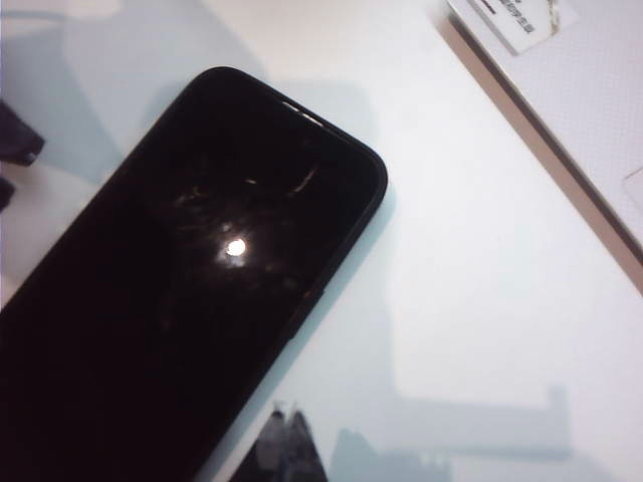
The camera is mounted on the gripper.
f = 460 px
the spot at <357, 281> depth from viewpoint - 0.153 m
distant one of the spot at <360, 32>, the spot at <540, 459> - the spot at <360, 32>
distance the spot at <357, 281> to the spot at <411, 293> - 0.018 m
